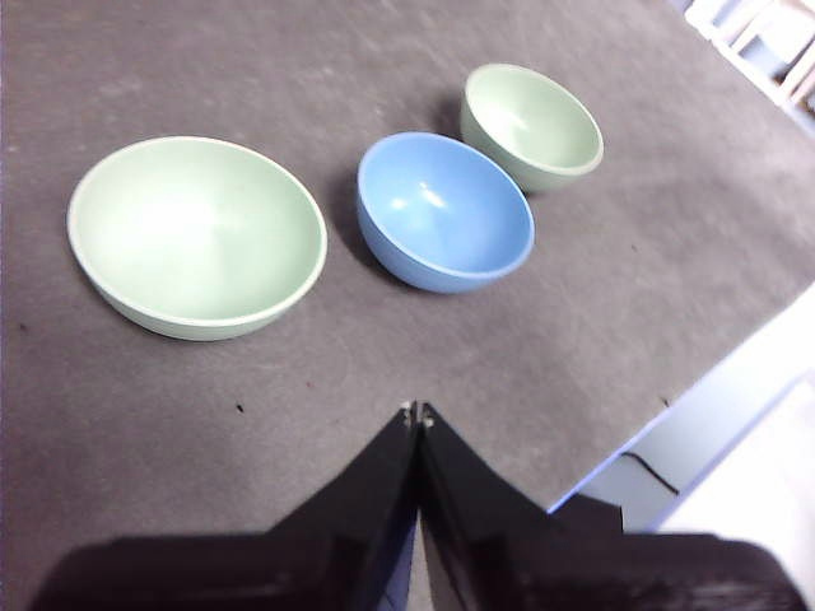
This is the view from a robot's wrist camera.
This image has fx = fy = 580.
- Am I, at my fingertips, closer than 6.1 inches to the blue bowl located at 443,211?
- No
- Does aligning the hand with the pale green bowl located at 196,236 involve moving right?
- No
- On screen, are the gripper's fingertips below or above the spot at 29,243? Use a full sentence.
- The gripper's fingertips appear below the spot at 29,243 in the frame.
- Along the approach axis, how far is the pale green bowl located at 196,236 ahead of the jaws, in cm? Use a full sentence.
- Only counting the approach direction, the pale green bowl located at 196,236 is forward of the fingertip plane by 26 centimeters.
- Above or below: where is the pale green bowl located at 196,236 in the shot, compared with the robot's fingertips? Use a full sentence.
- In the shot, the pale green bowl located at 196,236 is above the robot's fingertips.
